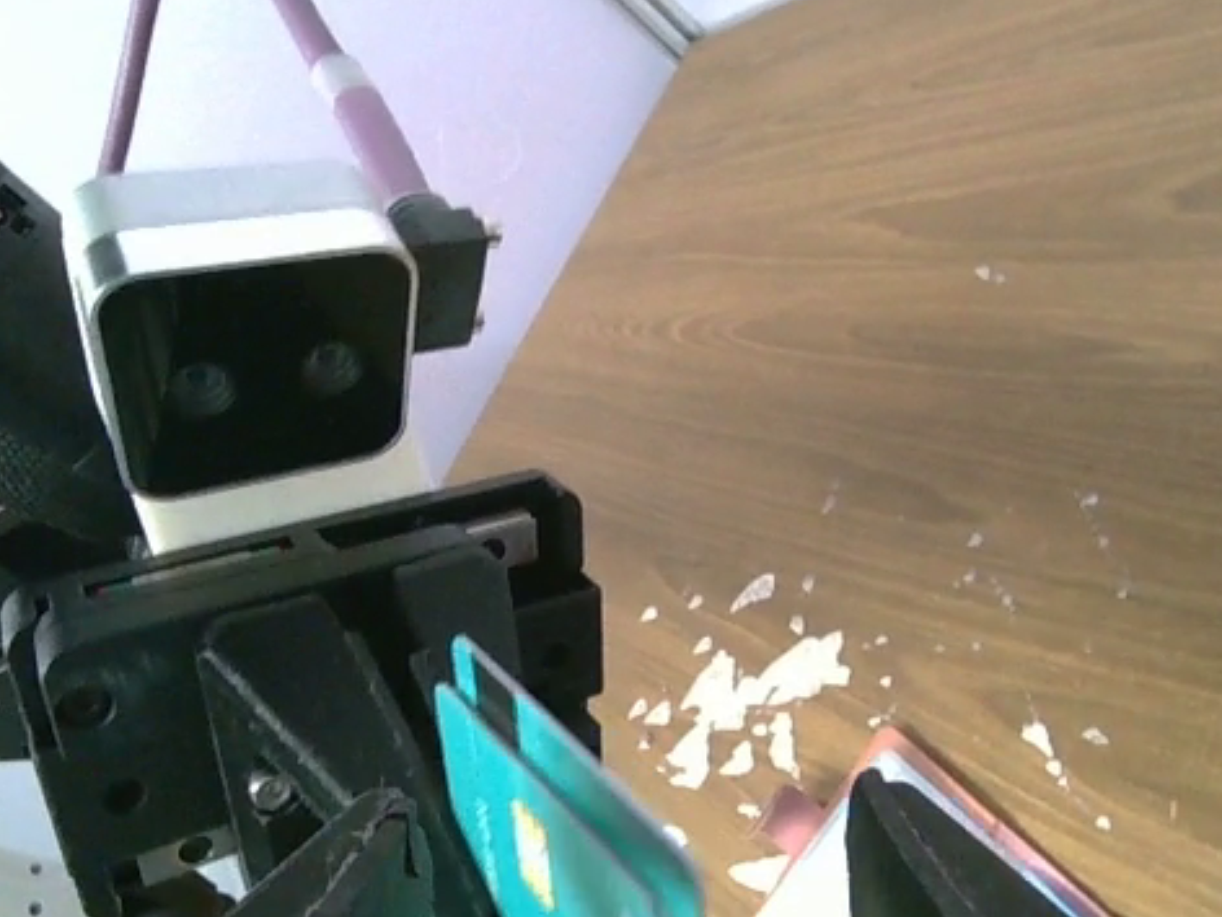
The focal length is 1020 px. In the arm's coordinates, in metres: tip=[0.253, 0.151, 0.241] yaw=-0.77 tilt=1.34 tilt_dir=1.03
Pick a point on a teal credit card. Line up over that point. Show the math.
Teal credit card: at (594, 866)
Going straight down, the gripper lands at: (640, 839)
Error right in the image ≈ -0.006 m
Error up in the image ≈ -0.001 m
Image right, in the arm's axes = (cos(yaw), sin(yaw)) = (cos(-0.77), sin(-0.77)) = (0.718, -0.696)
Image up, in the arm's axes = (-sin(yaw), cos(yaw)) = (0.696, 0.718)
Move = error right × image right + error up × image up = -0.006 × (0.718, -0.696) + (-0.001) × (0.696, 0.718) = (-0.005, 0.003) m
Goal = tip + move = (0.253, 0.151) + (-0.005, 0.003) = (0.248, 0.154) m
Length of the move = √((-0.005)² + 0.003²) = 0.006 m
Already lined up (within 0.02 m)? 0.006 < 0.02, so yes
